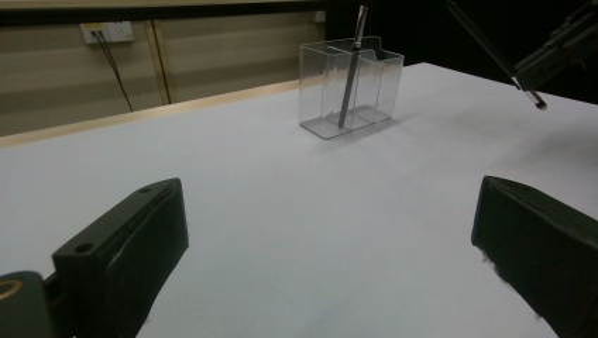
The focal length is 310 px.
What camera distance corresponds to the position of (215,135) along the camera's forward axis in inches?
14.71

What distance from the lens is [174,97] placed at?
57.89 inches

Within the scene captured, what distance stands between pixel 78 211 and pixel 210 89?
141.1 cm

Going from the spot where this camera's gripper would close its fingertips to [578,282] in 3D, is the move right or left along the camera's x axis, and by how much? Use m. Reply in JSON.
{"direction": "right", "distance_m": 0.047}

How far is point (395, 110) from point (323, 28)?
1550mm

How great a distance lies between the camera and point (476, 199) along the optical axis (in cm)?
28.0

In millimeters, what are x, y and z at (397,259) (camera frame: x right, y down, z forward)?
(70, 65, 219)

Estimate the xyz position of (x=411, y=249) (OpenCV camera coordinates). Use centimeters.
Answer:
(8.3, 6.0, 22.7)

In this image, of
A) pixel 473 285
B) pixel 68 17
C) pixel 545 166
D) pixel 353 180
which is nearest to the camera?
pixel 473 285

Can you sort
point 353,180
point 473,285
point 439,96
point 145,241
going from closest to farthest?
point 145,241
point 473,285
point 353,180
point 439,96

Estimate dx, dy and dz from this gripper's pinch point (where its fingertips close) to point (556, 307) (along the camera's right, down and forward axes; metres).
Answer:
(0.046, 0.023, -0.047)

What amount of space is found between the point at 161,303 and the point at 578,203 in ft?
1.167

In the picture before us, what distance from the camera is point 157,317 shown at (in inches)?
7.02

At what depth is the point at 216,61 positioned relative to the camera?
1.515 metres

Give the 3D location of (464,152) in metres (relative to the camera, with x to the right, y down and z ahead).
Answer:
(0.191, -0.019, 0.353)

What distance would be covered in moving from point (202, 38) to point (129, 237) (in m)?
1.557

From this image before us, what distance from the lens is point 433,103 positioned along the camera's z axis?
1.584ft

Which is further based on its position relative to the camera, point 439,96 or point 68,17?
point 68,17

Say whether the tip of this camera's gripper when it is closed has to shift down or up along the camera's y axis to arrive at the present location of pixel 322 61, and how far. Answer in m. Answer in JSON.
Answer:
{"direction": "up", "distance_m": 0.125}

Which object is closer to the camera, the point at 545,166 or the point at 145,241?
the point at 145,241

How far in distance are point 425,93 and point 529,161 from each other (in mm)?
224

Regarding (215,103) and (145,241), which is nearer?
(145,241)

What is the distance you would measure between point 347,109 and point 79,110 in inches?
51.55

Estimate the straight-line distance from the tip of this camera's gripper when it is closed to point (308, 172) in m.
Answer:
0.198

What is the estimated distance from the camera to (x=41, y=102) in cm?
115.4

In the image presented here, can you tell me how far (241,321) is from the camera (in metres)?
0.178

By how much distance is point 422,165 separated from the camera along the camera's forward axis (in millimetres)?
327
